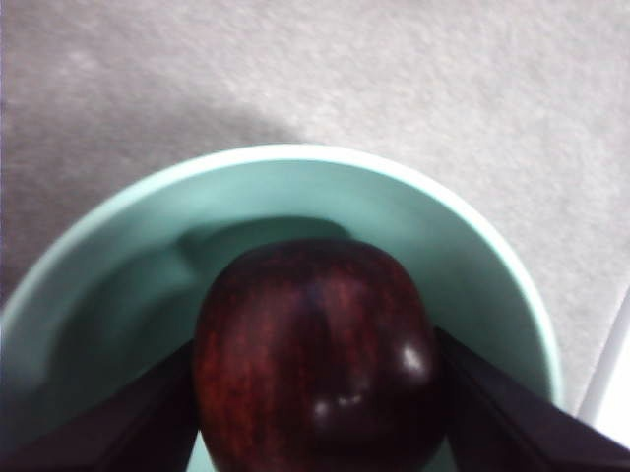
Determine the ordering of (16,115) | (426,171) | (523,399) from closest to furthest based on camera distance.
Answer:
(523,399) → (16,115) → (426,171)

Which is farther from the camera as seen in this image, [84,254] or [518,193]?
[518,193]

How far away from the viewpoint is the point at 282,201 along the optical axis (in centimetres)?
12.0

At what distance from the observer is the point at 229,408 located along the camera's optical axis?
0.096 m

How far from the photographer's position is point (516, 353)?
112mm

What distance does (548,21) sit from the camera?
0.576 feet

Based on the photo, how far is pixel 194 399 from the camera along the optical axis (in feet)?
0.344

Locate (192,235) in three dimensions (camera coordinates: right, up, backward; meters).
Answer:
(-0.035, 0.000, -0.120)

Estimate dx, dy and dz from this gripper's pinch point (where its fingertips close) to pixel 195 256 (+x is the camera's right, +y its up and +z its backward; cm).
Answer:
(-3.8, 2.4, -0.6)

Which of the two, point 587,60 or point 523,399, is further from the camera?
point 587,60

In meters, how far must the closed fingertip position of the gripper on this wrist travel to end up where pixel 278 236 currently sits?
0.037

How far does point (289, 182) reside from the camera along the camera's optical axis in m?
0.109

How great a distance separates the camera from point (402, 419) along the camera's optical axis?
9.7cm

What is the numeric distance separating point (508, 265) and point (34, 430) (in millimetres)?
108

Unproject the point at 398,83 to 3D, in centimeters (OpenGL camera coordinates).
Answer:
(2.7, 5.5, -16.0)

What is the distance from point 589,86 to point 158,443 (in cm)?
19.4

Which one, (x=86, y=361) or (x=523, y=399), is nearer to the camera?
(x=523, y=399)

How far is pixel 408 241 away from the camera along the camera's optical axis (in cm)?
12.3

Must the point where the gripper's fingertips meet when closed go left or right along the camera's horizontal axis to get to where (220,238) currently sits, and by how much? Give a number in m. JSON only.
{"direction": "left", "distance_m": 0.031}

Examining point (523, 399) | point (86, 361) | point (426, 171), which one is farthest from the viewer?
point (426, 171)

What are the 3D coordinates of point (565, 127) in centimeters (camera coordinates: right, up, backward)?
(9.5, 4.3, -17.6)

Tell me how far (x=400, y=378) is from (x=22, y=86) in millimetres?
134

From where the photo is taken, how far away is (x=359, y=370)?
0.312 ft

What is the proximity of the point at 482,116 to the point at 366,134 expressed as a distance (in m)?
0.047

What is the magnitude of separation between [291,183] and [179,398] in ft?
0.182

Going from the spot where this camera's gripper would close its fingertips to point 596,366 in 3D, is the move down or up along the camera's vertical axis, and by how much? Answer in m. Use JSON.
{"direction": "down", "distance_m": 0.022}
